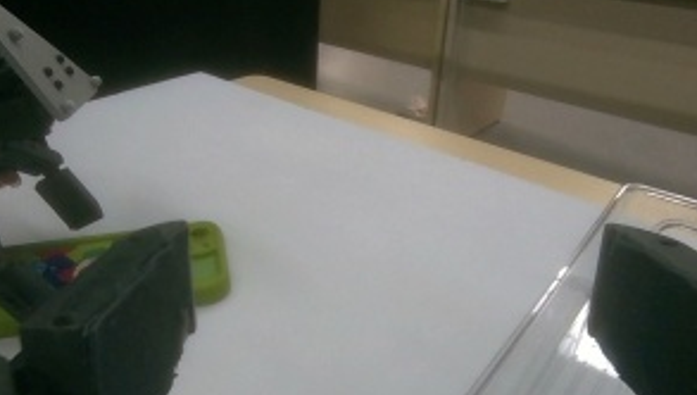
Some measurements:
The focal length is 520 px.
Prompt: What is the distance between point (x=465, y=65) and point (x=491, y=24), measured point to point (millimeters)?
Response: 164 mm

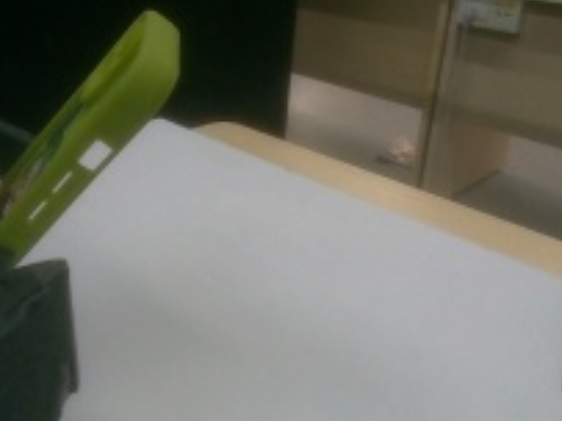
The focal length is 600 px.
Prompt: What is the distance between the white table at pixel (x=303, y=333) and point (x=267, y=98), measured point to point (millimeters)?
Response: 1273 mm

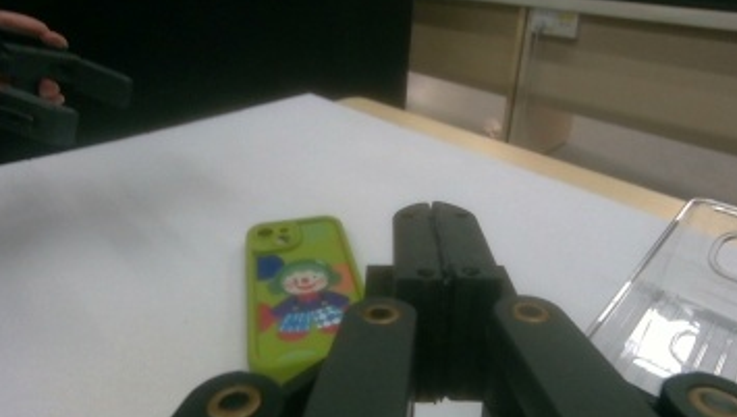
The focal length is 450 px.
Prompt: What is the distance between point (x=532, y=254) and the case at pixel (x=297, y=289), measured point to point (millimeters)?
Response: 184 mm

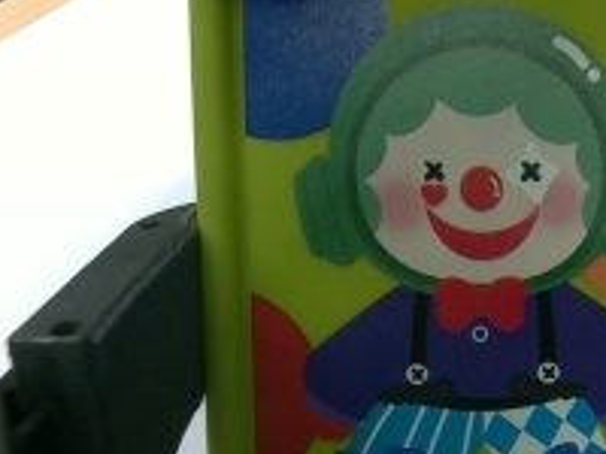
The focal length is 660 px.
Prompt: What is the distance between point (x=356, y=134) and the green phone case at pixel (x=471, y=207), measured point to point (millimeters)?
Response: 16 mm

